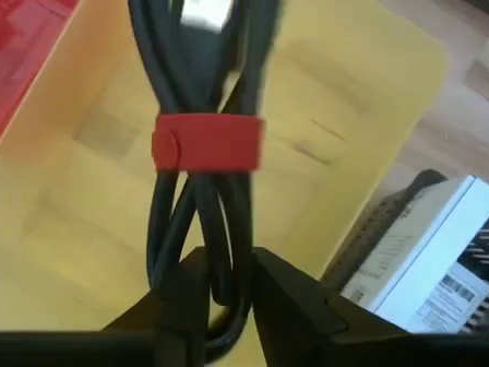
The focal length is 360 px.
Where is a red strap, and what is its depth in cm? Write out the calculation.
Location: (201, 141)
Endpoints: (152, 142), (260, 142)
Size in the image = 260 - 152 = 108 px
Physical size: about 2.4 cm
Distance = focal length * physical size / size in the image = 360 * 2.4 / 108 = 8.0 cm
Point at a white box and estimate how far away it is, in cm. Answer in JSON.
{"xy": [409, 261], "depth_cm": 15.3}
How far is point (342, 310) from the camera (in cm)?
6.6
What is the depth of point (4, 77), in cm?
25.3
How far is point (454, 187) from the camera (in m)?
0.16
